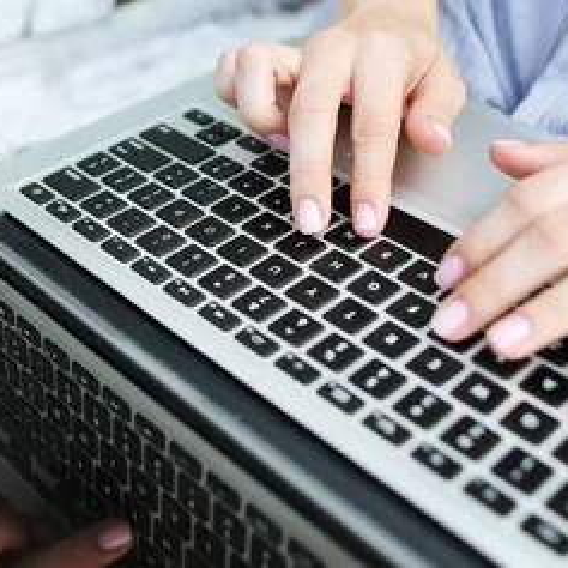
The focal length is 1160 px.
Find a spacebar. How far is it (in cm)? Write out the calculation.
Position in the image: (406, 228)
Edges: (334, 195), (446, 250)
Span in the image = sqrt((446 - 334)^2 + (250 - 195)^2) = 125 px
True span ≈ 5.0 cm
Distance = focal length * true span / span in the image = 1160 * 5.0 / 125 = 46.4 cm
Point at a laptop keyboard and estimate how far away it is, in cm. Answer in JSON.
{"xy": [375, 327], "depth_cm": 41.1}
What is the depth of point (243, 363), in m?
0.398
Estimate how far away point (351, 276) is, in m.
0.435
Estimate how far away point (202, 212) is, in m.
0.476
